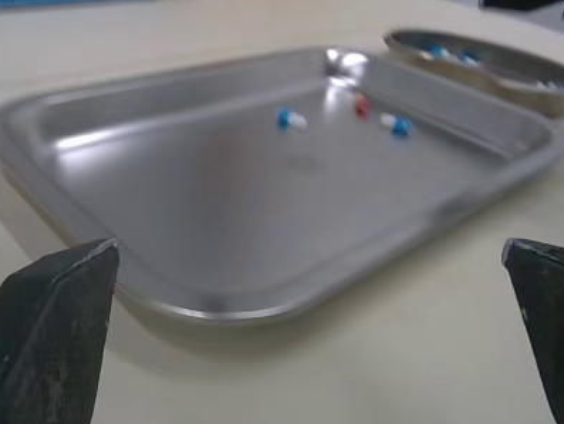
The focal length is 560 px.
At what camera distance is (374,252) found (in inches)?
8.43

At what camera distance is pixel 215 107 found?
37.2 centimetres

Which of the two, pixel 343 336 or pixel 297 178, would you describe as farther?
pixel 297 178

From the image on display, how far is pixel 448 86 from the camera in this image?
15.76 inches

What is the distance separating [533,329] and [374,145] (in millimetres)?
266

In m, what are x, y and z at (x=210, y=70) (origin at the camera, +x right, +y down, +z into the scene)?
(-0.048, -0.095, 0.373)

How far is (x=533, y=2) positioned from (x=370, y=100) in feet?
0.443

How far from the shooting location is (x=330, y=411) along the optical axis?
0.176 metres

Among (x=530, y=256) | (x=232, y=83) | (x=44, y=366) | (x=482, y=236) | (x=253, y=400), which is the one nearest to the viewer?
(x=44, y=366)

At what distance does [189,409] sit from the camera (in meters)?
0.168

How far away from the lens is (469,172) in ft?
1.106

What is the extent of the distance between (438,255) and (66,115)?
0.210m

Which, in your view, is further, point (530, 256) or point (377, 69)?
point (377, 69)

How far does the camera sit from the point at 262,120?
1.201 feet

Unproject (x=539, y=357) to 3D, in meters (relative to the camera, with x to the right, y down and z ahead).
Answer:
(0.042, 0.024, 0.093)

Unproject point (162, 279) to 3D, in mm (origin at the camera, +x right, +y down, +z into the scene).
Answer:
(-40, 22, 186)

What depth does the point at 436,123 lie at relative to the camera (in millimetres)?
395

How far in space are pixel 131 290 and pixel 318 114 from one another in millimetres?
237

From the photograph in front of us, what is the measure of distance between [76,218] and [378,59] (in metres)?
0.301

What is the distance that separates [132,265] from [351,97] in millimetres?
269

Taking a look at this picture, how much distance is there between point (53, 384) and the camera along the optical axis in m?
0.070

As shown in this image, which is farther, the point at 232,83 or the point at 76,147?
the point at 232,83

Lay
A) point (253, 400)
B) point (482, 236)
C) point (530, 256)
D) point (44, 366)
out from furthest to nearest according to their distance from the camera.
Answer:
point (482, 236) → point (253, 400) → point (530, 256) → point (44, 366)
